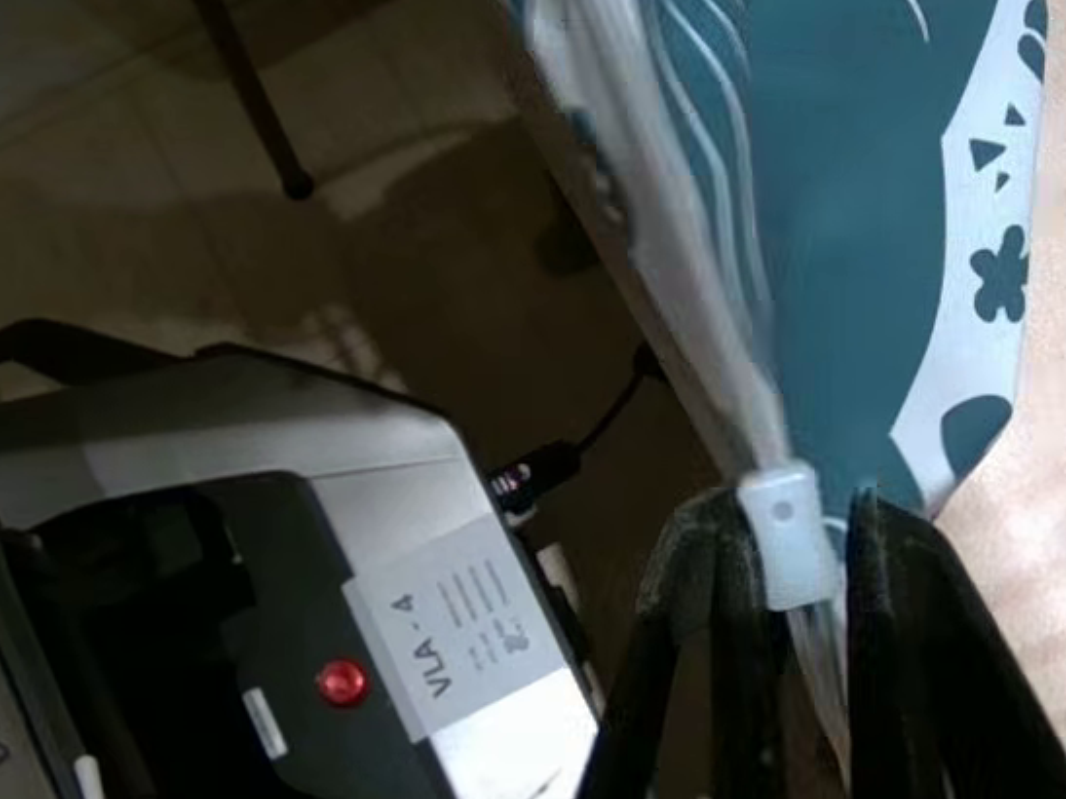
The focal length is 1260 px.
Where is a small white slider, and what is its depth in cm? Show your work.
Location: (792, 562)
Edges: (770, 468), (809, 605)
Size in the image = sqrt((809 - 770)^2 + (605 - 468)^2) = 142 px
True size: about 1.3 cm
Depth = focal length * true size / size in the image = 1260 * 1.3 / 142 = 11.5 cm
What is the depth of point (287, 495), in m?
0.738
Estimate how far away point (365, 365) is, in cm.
101.8
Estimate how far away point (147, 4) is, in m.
1.060
